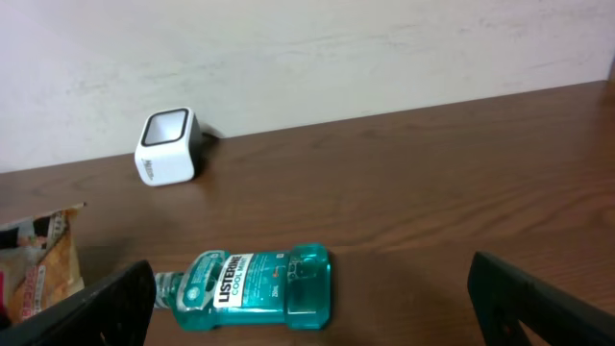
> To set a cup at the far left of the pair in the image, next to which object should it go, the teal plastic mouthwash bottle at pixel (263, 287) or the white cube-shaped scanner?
the white cube-shaped scanner
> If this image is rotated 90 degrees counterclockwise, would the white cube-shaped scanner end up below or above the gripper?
below
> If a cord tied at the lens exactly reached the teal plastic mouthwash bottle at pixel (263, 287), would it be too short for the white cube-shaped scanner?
yes
